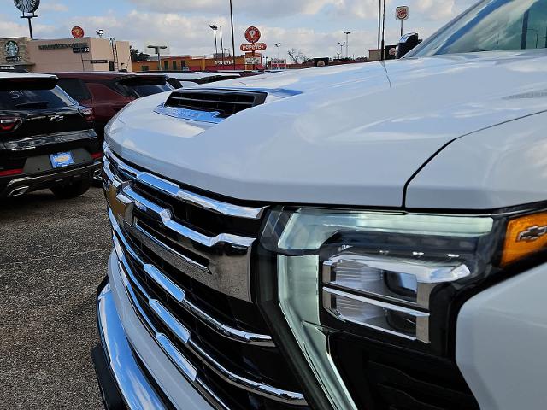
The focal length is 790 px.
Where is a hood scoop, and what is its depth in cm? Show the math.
Location: (209, 103)
Opposite edges: (155, 109), (265, 99)
Apparent span = sqrt((265 - 155)^2 + (109 - 99)^2) = 110 px
Physical span: about 55.0 cm
Distance from the camera = focal length * physical span / apparent span = 790 * 55.0 / 110 = 395.0 cm
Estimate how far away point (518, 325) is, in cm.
309.6
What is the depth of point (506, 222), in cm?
313.3
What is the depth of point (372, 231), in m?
3.22
